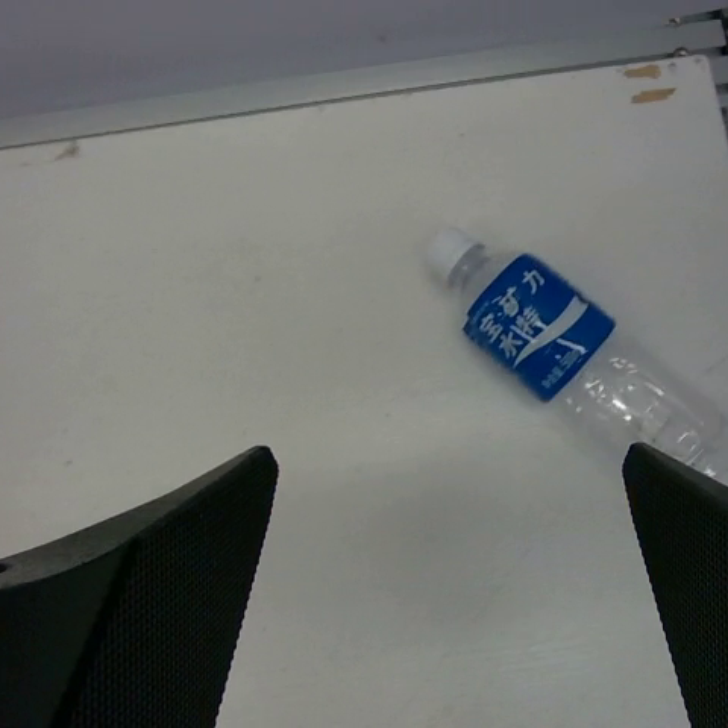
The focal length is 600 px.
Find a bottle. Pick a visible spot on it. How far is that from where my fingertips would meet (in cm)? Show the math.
Where the fingertips would meet: at (449, 445), depth ≈ 14.9 cm
Bottle: at (528, 319), depth ≈ 33.3 cm
Forward = object depth - fingertip depth = 33.3 - 14.9 = 18.4 cm
Right of the fingertips ≈ 4.2 cm
Down from the fingertips ≈ -4.8 cm
Distance = √(forward² + right² + down²) = √(18.4² + 4.2² + (-4.8)²) = 19.5 cm
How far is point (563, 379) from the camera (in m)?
0.336
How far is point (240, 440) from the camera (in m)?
0.376
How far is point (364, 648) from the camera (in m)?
0.362
